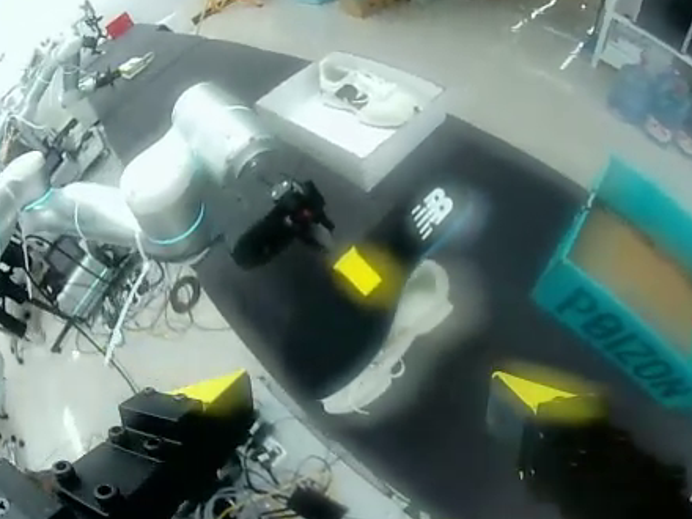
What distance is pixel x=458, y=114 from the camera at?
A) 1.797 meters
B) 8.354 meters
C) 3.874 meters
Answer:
A
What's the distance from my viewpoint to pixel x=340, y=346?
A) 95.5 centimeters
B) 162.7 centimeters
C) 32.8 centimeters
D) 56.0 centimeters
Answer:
D
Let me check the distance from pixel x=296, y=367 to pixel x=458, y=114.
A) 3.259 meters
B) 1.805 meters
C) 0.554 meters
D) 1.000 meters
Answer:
B
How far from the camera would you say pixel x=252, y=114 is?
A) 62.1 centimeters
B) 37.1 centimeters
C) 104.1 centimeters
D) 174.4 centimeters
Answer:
B
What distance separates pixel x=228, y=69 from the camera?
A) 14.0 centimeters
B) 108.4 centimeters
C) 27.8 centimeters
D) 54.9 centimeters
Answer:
B
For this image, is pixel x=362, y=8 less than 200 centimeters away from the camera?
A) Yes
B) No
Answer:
B
